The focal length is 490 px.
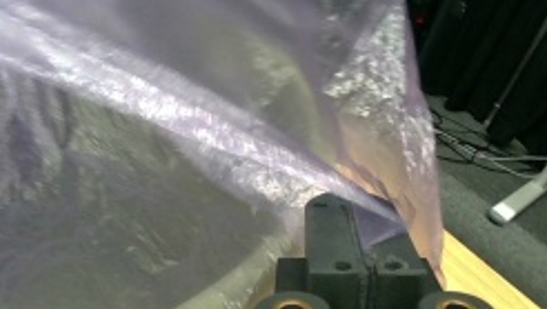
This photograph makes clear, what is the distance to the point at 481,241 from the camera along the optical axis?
4.804ft

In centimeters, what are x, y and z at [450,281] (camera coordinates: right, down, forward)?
(15.0, 10.8, 39.5)

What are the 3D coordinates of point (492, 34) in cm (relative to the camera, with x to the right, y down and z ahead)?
(87.6, -47.9, 191.7)

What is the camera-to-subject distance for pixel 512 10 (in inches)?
73.00

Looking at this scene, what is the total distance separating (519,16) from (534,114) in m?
0.383

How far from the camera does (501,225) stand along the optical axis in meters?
1.549

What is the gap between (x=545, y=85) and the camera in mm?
1798

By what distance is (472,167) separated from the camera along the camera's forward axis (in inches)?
70.66

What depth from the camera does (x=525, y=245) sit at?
1494mm

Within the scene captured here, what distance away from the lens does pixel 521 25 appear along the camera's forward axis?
1860 mm

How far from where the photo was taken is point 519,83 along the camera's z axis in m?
1.873

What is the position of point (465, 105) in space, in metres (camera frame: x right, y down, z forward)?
(0.852, -0.216, 2.111)

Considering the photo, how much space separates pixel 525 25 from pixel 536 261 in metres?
0.939

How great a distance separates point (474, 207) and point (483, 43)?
0.740 meters

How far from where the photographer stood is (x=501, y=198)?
167.4 cm
